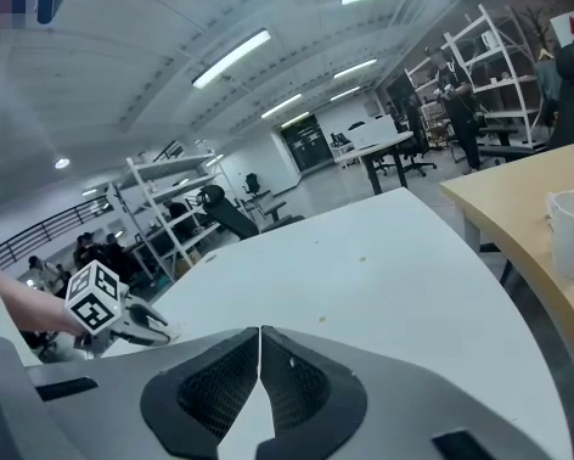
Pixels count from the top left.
Question: What's the length of the vector from pixel (179,290) to the table at pixel (373,270)?
Answer: 56 cm.

Question: What's the length of the vector from pixel (113,142) to pixel (263,129)?
Answer: 394 cm.

Question: What's the length of the vector from pixel (118,95) to pixel (183,252)?
Answer: 233 cm.

